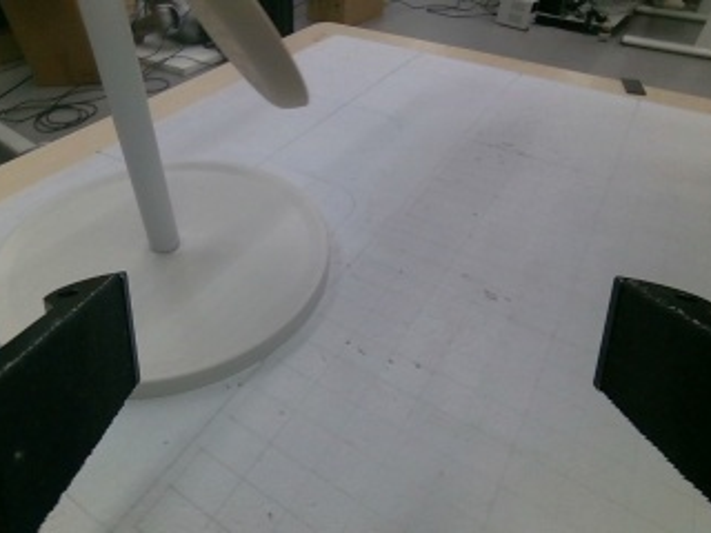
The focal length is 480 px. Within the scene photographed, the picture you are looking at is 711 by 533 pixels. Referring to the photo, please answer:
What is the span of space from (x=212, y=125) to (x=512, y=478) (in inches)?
15.14

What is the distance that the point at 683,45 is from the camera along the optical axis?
2.690m

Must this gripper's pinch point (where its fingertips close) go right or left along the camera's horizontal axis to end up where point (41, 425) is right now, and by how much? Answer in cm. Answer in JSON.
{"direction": "left", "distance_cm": 4.3}

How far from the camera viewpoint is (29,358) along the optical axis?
6.1cm

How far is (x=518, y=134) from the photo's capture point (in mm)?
466

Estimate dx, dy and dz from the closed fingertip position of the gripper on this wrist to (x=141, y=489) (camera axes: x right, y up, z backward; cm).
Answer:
(-9.2, -8.8, -8.5)

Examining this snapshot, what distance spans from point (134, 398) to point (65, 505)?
0.173 ft

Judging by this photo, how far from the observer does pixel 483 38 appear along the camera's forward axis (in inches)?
108.14

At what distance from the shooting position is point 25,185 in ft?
1.199

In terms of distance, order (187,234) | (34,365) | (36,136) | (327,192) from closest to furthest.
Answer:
(34,365) → (187,234) → (327,192) → (36,136)

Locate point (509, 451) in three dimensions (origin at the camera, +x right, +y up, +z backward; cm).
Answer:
(7.0, -8.5, -22.6)

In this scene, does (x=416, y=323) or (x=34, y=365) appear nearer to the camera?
(x=34, y=365)

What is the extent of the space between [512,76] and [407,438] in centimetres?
49.0

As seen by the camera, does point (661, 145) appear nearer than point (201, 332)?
No

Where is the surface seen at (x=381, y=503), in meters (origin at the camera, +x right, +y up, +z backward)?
(0.010, -0.100, -0.204)

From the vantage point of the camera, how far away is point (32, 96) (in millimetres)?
1920

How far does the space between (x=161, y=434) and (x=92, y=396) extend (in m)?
0.162

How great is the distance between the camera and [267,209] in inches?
13.22

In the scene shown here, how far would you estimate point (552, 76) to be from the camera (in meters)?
0.595

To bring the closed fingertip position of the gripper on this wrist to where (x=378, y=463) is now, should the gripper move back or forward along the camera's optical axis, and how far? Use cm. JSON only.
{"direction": "forward", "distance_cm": 10.3}

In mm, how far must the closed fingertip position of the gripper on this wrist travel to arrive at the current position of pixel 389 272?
199

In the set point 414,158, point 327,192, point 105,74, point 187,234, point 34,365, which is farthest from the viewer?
point 414,158

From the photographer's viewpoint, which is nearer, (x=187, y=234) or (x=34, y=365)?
(x=34, y=365)

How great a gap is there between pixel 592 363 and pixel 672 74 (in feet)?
9.100

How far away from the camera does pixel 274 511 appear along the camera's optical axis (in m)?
0.198

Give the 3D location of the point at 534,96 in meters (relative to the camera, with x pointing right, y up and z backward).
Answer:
(0.192, 0.184, -0.537)

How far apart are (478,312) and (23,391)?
0.259m
